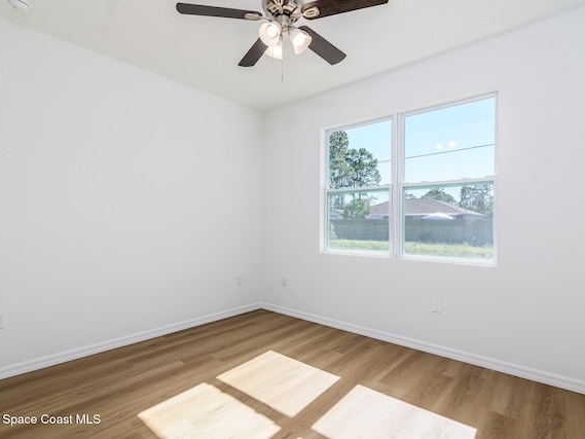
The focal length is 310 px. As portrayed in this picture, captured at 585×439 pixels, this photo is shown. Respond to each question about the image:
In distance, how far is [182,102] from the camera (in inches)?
137

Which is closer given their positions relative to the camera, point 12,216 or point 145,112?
point 12,216

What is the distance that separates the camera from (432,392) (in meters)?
2.21

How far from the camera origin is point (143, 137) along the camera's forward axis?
10.4ft

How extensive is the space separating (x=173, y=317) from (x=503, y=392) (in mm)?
3063

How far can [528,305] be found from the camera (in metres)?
2.42

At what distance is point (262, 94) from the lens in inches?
147

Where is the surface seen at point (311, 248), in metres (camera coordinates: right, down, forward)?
(0.23, 0.36, 3.84)

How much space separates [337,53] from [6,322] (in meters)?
3.22

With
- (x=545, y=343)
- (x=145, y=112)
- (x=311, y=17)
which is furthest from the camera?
(x=145, y=112)

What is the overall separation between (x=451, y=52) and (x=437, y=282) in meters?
2.08

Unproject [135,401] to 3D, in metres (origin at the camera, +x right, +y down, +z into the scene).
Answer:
(-1.05, 1.22, 2.07)

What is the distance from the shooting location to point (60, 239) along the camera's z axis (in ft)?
8.61

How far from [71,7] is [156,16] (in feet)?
1.93

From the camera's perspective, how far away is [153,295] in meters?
3.24

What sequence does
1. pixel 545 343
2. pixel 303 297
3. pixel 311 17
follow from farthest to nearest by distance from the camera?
pixel 303 297 → pixel 545 343 → pixel 311 17

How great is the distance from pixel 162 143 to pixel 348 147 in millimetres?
2076

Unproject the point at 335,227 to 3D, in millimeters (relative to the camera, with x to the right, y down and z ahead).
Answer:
(522, 99, 3761)

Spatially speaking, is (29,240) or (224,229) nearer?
(29,240)

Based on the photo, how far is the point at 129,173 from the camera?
306cm

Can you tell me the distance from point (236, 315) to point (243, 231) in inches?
43.1

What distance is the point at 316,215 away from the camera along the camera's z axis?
12.5ft

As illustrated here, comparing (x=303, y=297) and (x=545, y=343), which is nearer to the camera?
(x=545, y=343)
